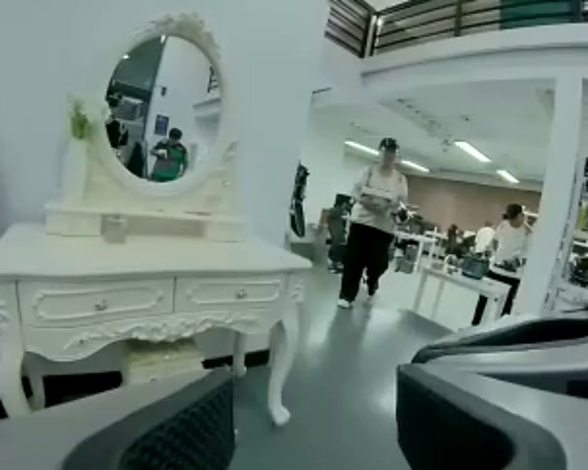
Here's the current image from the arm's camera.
The camera sees the spot at pixel 466,10 at a depth of 2.53 meters.
With the spot at pixel 569,199 set to zero depth, the spot at pixel 478,282 sits at 0.94 meters.
The depth at the spot at pixel 427,354 is 0.11 meters.
When the spot at pixel 524,346 and the spot at pixel 158,138 are compared by camera distance, the farther is the spot at pixel 158,138.
From where the picture was taken, the spot at pixel 350,296 is about 3.12 meters away.
The spot at pixel 478,282 and the spot at pixel 350,296 are 1.36 meters apart.
